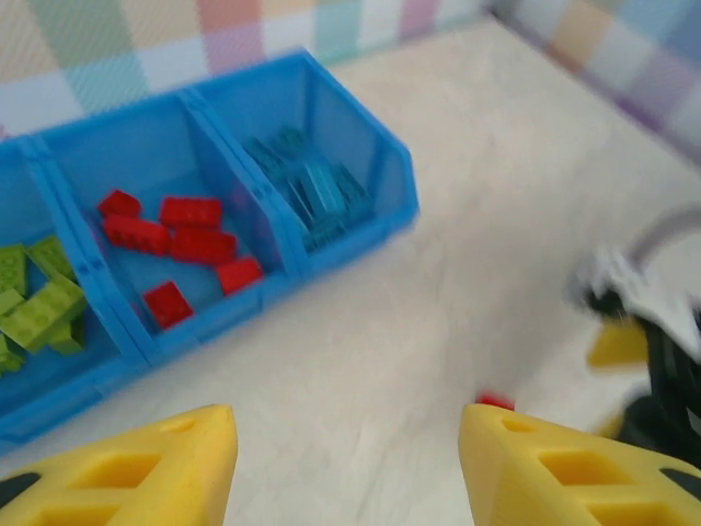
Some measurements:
1. Do you know how far the fingertips are from the red lego located at [169, 307]? Reply in plain English.
Straight-line range from the fingertips to the red lego located at [169, 307]: 0.360m.
2. Which way is the small green brick located at [67, 340] from the gripper, left or right? Answer in a sentence.
To center on the small green brick located at [67, 340], the arm must translate left.
3. How much lateral travel brings the tool tip in line with the lime green lego located at [59, 301]? Answer in a sentence.
Seen from the wrist camera, the lime green lego located at [59, 301] is offset from the fingertips by 0.247m to the left.
4. How far is the small green brick located at [67, 340] in front of your fingers, counting only the gripper's forward direction? Answer in a sentence.
The remaining forward travel before the fingers are even with the small green brick located at [67, 340] is 0.244m.
5. So how far away from us is the lime green lego located at [59, 301] in this picture? Answer in a sentence.
From where the picture was taken, the lime green lego located at [59, 301] is about 0.369m away.
